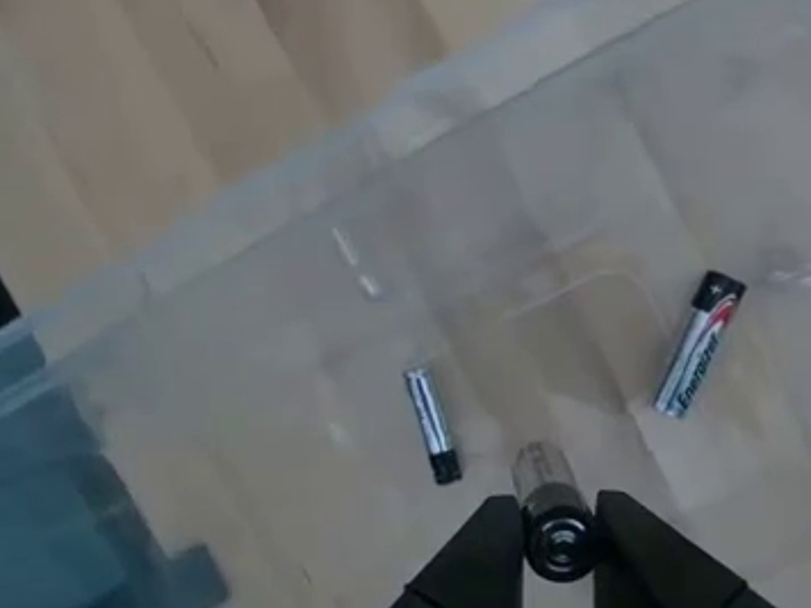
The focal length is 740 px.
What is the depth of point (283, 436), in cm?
28.4
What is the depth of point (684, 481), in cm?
26.1
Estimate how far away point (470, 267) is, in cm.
26.2
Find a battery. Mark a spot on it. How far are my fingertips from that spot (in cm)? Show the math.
Where the fingertips would meet: pixel (541, 519), depth: about 10.9 cm
Battery: pixel (721, 292), depth: about 23.8 cm
Ahead = object depth - fingertip depth = 23.8 - 10.9 = 12.9 cm
Right of the fingertips: about 7.0 cm
Down from the fingertips: about -5.1 cm
Distance = sqrt(ahead^2 + right^2 + down^2) = sqrt(12.9^2 + 7.0^2 + (-5.1)^2) = 15.5 cm
